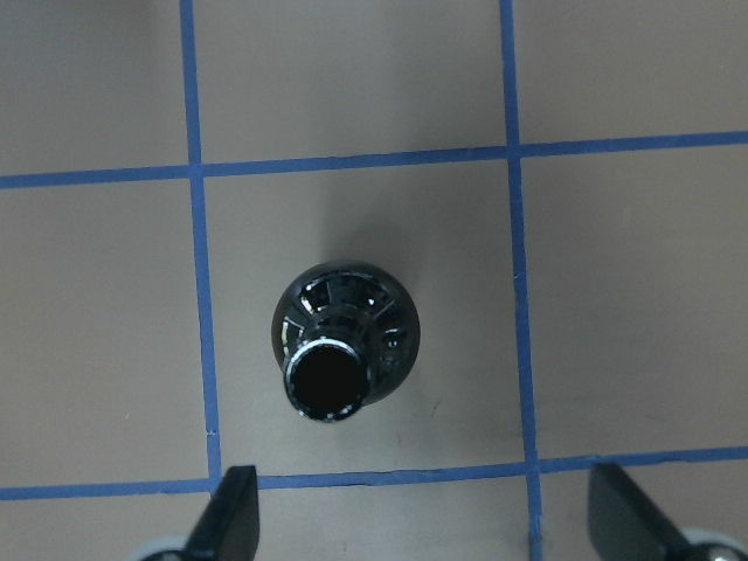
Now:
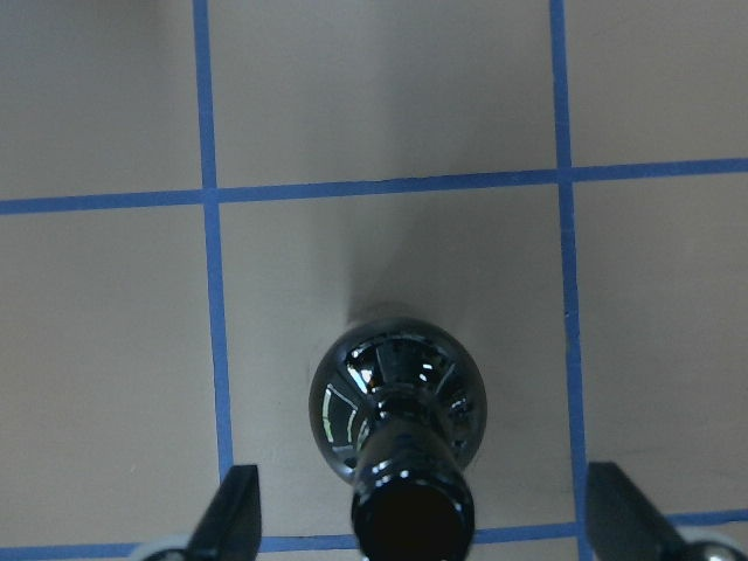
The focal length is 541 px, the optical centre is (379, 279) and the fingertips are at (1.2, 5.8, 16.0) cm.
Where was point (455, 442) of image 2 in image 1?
[385, 359]
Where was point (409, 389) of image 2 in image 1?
[351, 309]
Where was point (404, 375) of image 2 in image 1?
[349, 299]
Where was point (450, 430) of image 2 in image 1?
[381, 349]
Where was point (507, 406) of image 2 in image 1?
[462, 358]
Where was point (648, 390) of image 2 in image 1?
[589, 344]
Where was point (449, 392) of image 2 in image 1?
[386, 321]
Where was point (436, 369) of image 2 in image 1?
[378, 302]
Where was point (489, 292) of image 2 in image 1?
[447, 256]
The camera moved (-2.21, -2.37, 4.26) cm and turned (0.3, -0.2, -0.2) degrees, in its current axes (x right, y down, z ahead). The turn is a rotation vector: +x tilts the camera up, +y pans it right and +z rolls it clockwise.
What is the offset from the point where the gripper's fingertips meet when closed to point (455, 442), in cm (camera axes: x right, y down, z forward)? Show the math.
In image 1: (385, 359)
Lens distortion: small
With the camera's turn undone = (385, 359) rotated by (-0.3, 0.2, 0.2) degrees = (387, 362)
Shift in y = 362 - 442 = -80 px
Pixels from centre = 362 - 279 = 83 px
Depth = (focal length × move down - pixels from centre × move ahead) / shift = (541 × (-2.37) - 83 × 4.26) / (-80) = (-1282.17 - 353.58) / (-80) = -1635.75 / (-80) = 20.4 cm
Right of the camera = (x - centre x) × depth / focal length = (455 - 379) × 20.4 / 541 = 2.9 cm
Down from the camera = (y - centre y) × depth / focal length = (442 - 279) × 20.4 / 541 = 6.1 cm
Offset = (right, down, depth) - fingertips = (2.9, 6.1, 20.4) - (1.2, 5.8, 16.0) = (1.7, 0.3, 4.4) cm
Is that point where the fingertips would close? no
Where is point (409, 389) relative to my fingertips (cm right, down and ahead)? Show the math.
In image 1: (351, 309)
Lens distortion: small
With the camera's turn undone = (351, 309) rotated by (-0.3, 0.2, 0.2) degrees = (353, 312)
Shift in y = 312 - 389 = -77 px
Pixels from centre = 312 - 279 = 33 px
Depth = (focal length × move down - pixels from centre × move ahead) / shift = (541 × (-2.37) - 33 × 4.26) / (-77) = (-1282.17 - 140.58) / (-77) = -1422.75 / (-77) = 18.5 cm
Right of the camera = (x - centre x) × depth / focal length = (409 - 379) × 18.5 / 541 = 1.0 cm
Down from the camera = (y - centre y) × depth / focal length = (389 - 279) × 18.5 / 541 = 3.8 cm
Offset = (right, down, depth) - fingertips = (1.0, 3.8, 18.5) - (1.2, 5.8, 16.0) = (-0.2, -2.0, 2.5) cm
Is that point where the fingertips would close? no
